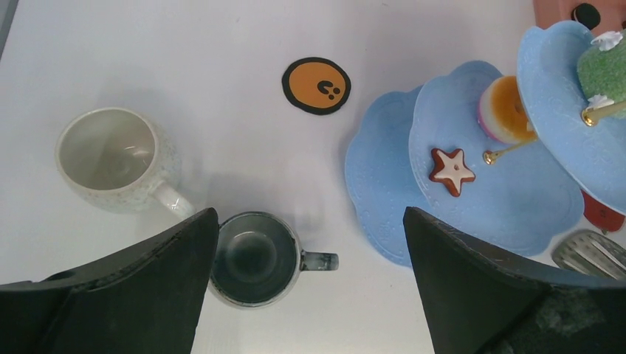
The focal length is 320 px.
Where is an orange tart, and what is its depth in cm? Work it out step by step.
Pixel: (506, 117)
Edges: (491, 83), (513, 143)
Span in pixels = sqrt((513 - 491)^2 + (143 - 83)^2) = 64 px
True span ≈ 6.3 cm
Depth = focal length * true span / span in pixels = 320 * 6.3 / 64 = 31.5 cm
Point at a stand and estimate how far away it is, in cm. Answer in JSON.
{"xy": [379, 185], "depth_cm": 38.9}
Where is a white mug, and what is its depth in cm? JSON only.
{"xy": [111, 158], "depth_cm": 32.4}
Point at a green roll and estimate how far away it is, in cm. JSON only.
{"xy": [602, 69], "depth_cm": 22.3}
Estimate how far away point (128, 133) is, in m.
0.307
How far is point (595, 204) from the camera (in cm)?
47.5
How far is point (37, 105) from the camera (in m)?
0.335
